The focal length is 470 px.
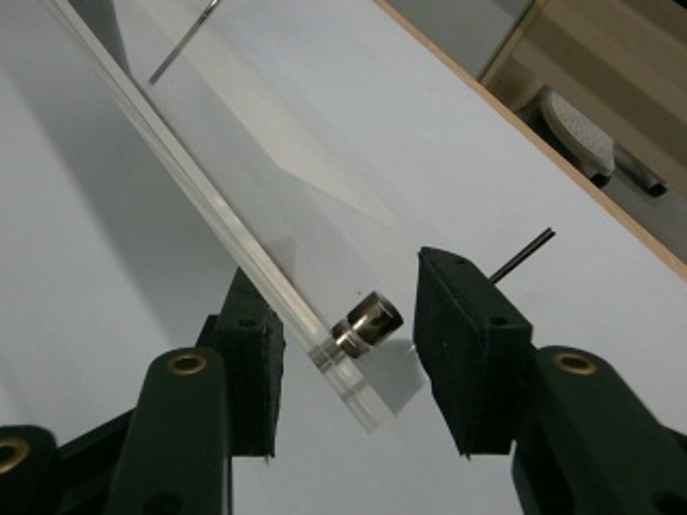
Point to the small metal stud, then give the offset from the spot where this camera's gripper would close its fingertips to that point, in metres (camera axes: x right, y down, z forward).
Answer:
[368, 320], offset (0.004, 0.004, -0.020)

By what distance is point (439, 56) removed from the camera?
563mm

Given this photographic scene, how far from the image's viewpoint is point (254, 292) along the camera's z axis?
0.294 feet

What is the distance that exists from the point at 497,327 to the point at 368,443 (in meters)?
0.163

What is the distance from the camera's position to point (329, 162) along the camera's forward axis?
0.334 metres

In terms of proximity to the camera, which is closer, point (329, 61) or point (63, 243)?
point (63, 243)

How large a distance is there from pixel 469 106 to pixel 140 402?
46.6cm

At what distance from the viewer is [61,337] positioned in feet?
0.631

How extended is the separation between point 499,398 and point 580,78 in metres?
1.506

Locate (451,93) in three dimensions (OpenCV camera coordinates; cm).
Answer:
(10.7, -16.4, 47.2)

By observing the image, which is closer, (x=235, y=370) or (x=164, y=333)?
(x=235, y=370)

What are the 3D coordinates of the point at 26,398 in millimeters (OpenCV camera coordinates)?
(-126, 56, 175)

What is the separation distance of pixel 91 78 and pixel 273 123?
123mm

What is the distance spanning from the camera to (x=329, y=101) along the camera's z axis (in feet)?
1.244

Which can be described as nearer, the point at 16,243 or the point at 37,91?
the point at 16,243

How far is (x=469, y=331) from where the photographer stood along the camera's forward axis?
0.263 feet

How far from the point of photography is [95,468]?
61 mm

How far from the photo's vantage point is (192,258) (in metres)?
0.240
